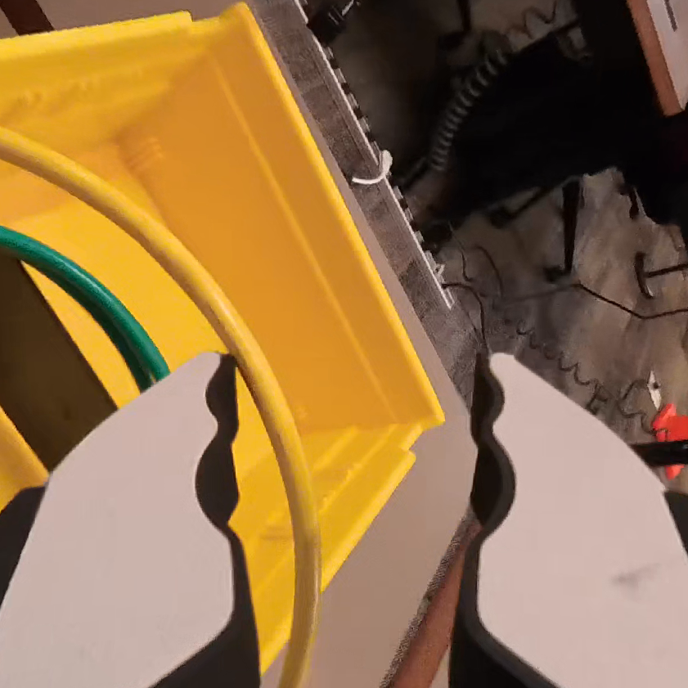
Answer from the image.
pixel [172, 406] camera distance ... 10.8 cm.
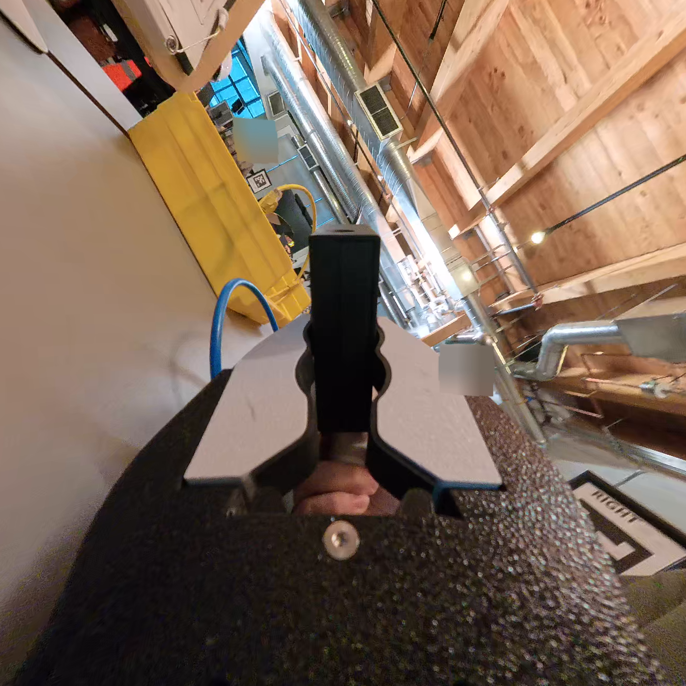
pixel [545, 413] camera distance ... 413.7 cm.
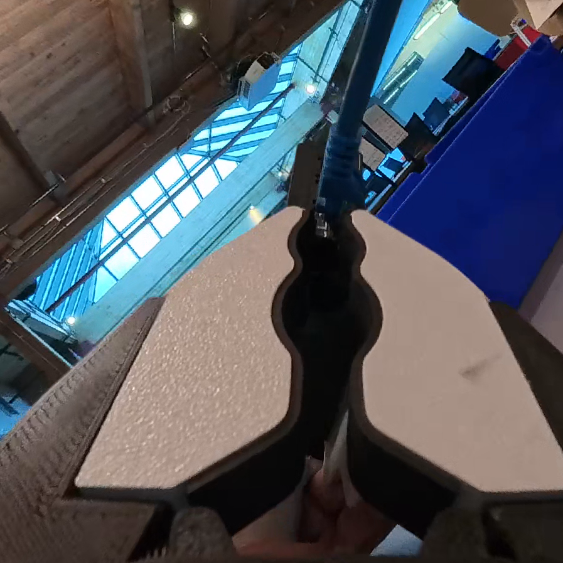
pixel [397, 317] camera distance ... 9.0 cm.
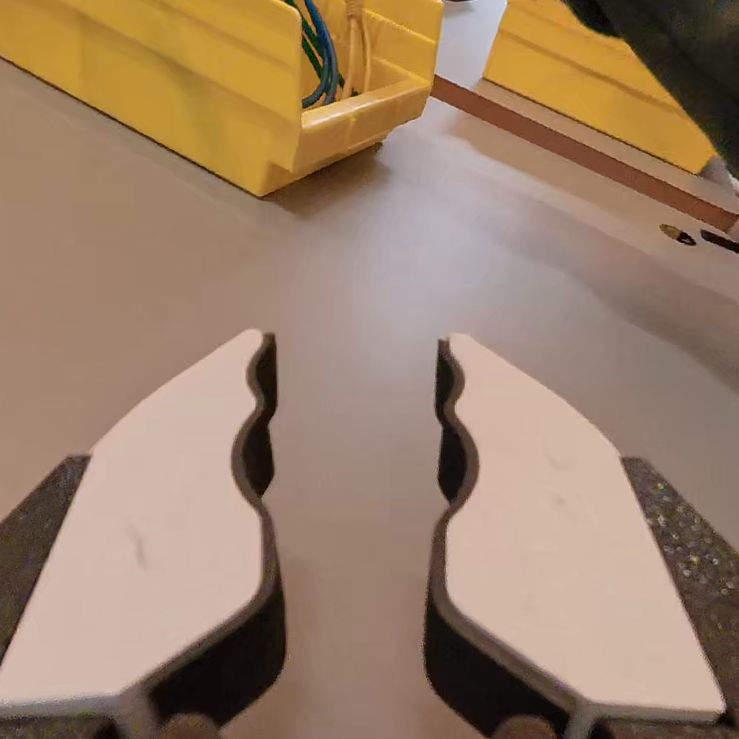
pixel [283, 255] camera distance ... 33.7 cm.
